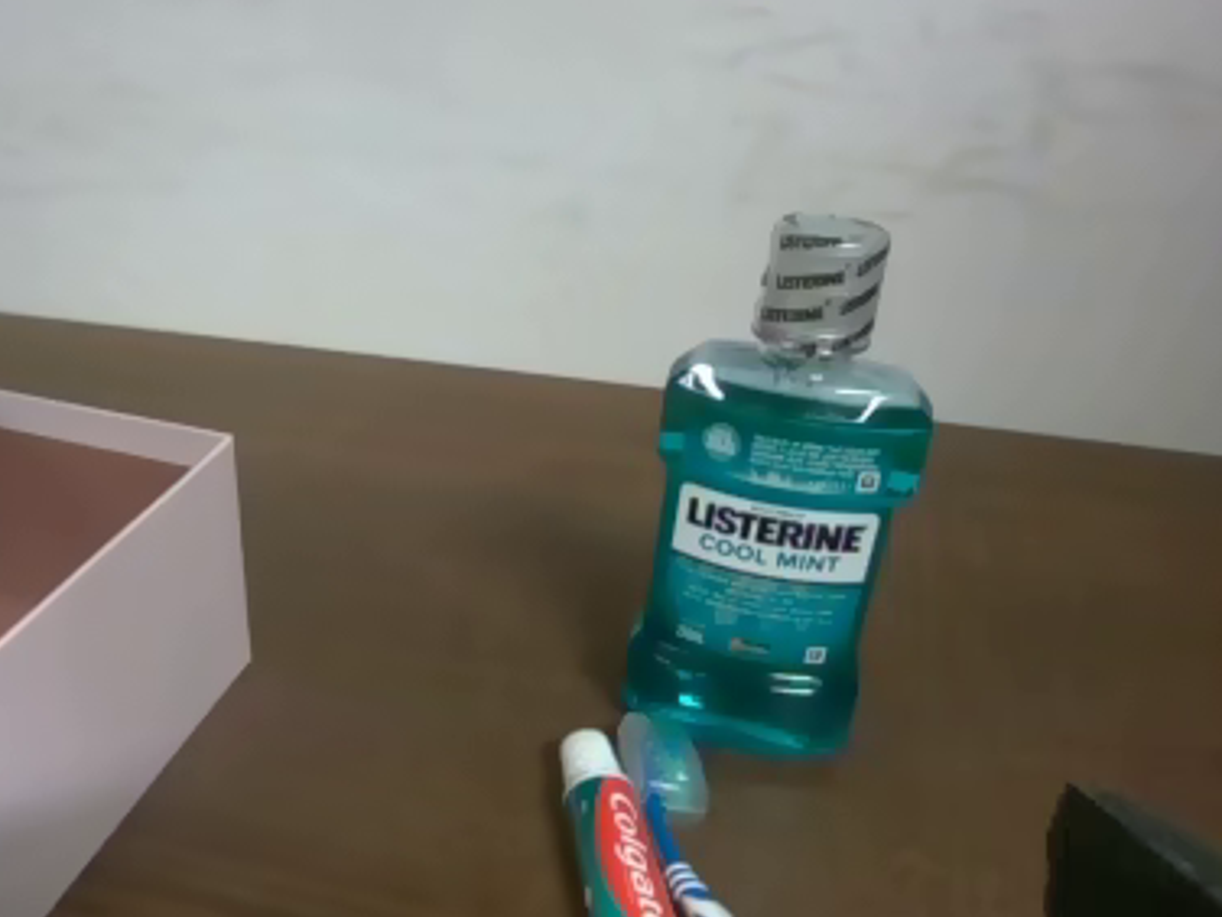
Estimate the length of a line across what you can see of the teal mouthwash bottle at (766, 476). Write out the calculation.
Actual size ≈ 7.1 cm
Edge pixels: (660, 450), (896, 509)
Apparent size = √((896 - 660)² + (509 - 450)²) = 243 px
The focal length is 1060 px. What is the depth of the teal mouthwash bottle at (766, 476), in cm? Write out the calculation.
Depth = focal length · actual size / apparent size = 1060 · 7.1 / 243 = 31.0 cm
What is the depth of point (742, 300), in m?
0.593
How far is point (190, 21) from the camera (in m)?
0.582
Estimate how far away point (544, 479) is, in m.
0.525
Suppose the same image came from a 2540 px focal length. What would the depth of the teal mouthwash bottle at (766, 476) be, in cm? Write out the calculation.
Depth = focal length · actual size / apparent size = 2540 · 7.1 / 243 = 74.2 cm
